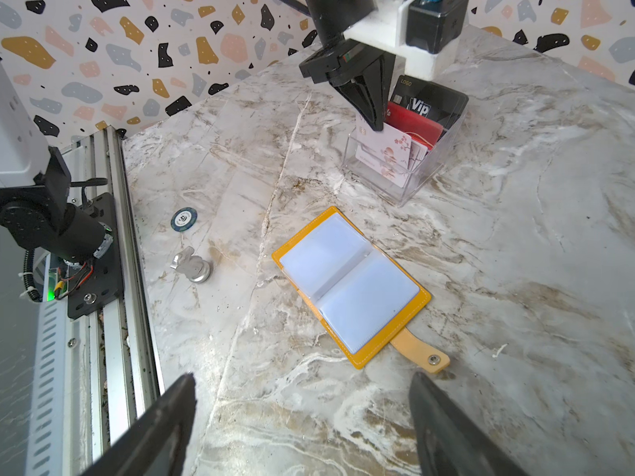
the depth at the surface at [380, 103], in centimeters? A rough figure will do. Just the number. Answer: 29
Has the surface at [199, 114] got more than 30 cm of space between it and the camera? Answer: Yes.
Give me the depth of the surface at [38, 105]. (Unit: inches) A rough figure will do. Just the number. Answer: 19
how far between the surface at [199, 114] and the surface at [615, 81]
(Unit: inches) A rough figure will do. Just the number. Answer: 27
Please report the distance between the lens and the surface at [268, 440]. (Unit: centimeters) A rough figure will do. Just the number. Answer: 24
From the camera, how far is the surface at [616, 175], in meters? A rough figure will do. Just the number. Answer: 0.33
